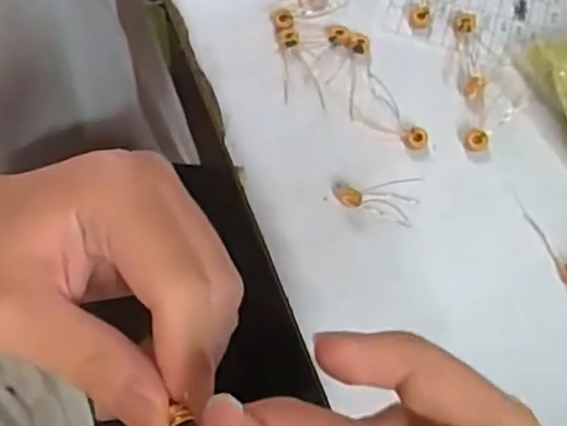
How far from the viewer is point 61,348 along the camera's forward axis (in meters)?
0.196

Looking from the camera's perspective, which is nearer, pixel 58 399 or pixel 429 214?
pixel 429 214

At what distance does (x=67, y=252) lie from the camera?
20.7cm

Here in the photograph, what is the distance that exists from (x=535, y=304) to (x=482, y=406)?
185mm

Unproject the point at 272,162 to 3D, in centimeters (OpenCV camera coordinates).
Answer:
(-0.6, -2.6, 35.8)

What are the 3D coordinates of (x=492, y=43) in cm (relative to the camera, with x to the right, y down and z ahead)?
(11.3, -9.3, 39.0)

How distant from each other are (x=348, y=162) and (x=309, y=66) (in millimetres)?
58

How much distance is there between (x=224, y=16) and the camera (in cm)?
38.1

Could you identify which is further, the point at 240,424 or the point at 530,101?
the point at 530,101

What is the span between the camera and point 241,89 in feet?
1.206

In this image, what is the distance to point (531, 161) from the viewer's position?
370 mm

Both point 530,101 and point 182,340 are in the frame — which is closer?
point 182,340

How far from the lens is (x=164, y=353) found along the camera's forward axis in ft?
0.626

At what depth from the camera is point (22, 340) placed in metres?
0.199

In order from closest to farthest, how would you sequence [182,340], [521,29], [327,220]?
[182,340] < [327,220] < [521,29]

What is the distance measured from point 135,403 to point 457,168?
0.232 m

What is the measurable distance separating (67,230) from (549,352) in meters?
0.242

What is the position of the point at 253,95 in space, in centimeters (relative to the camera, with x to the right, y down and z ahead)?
(-1.6, -6.3, 36.7)

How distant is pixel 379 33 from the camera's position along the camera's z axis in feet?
1.265

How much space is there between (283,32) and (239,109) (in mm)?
52

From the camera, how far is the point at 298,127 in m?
0.365

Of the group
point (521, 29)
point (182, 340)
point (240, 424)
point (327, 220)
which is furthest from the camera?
point (521, 29)
